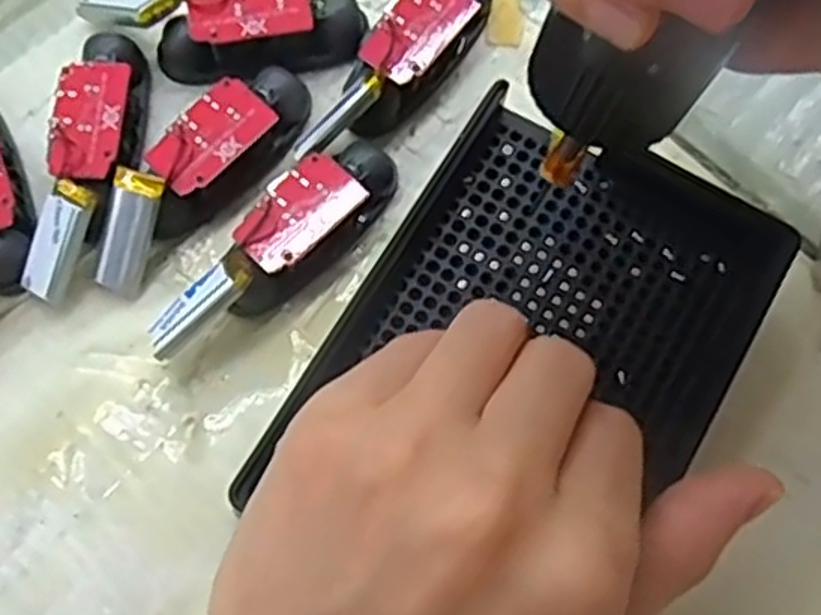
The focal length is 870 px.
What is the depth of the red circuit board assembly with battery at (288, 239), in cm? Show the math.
Opposite edges: (160, 361), (375, 146)
True size ~ 8.5 cm
Size in the image = sqrt((375 - 160)**2 + (361 - 146)**2) = 304 px
Depth = focal length * true size / size in the image = 870 * 8.5 / 304 = 24.3 cm
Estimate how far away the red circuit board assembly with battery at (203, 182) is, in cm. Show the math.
Opposite edges: (95, 277), (304, 83)
True size ~ 8.3 cm
Size in the image = sqrt((304 - 95)**2 + (277 - 83)**2) = 285 px
Depth = focal length * true size / size in the image = 870 * 8.3 / 285 = 25.3 cm
